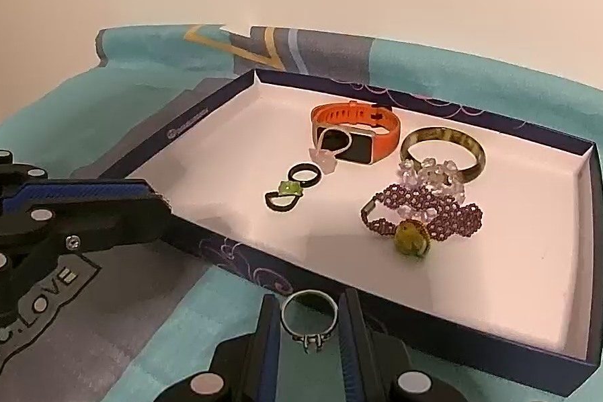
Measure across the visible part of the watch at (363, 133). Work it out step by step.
True span ≈ 6.3 cm
Endpoints: (311, 125), (399, 139)
Span in the image = √((399 − 311)² + (139 − 125)²) = 89 px
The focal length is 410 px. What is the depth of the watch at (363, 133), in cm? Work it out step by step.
Distance = focal length × true span ÷ span in the image = 410 × 6.3 ÷ 89 = 29.0 cm
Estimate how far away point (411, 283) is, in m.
0.209
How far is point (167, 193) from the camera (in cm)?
28.0
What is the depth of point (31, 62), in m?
0.771
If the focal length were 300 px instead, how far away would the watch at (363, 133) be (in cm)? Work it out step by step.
Distance = focal length × true span ÷ span in the image = 300 × 6.3 ÷ 89 = 21.2 cm
